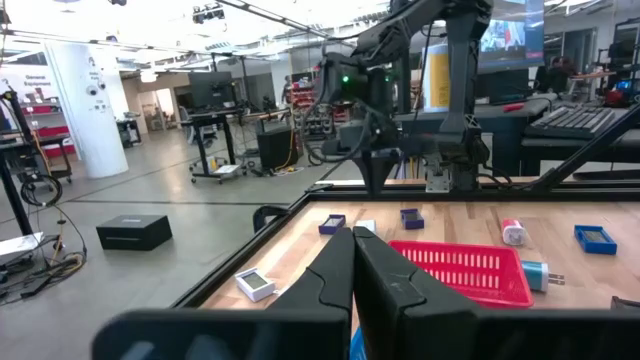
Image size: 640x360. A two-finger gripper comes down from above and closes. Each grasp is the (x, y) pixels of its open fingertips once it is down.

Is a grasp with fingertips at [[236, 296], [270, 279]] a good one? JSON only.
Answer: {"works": true}

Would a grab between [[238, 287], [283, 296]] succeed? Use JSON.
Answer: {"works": false, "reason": "finger_hits_object"}

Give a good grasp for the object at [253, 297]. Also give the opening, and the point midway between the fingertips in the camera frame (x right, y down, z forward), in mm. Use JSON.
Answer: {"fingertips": [[229, 300], [276, 275]], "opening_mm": 78, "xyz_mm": [-99, 150, 464]}

